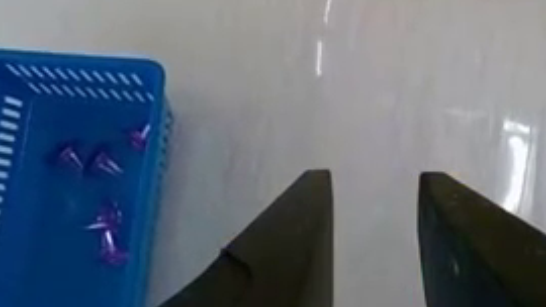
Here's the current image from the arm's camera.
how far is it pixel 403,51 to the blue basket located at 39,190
0.223 m
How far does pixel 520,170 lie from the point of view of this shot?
0.351 m
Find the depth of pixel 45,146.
0.388 m
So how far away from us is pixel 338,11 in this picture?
0.378 m
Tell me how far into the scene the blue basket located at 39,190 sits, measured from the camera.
0.386 m
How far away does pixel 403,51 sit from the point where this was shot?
0.369 m
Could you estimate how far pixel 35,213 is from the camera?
0.385 m
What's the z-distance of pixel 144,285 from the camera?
0.352 m
